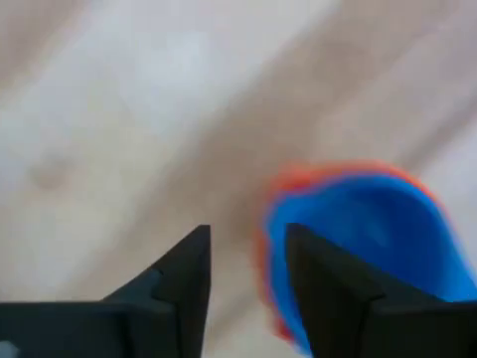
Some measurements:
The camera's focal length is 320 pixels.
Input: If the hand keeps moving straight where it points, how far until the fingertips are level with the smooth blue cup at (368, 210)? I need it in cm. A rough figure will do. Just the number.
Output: 6
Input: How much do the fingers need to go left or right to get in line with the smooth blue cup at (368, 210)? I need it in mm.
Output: 68 to the right
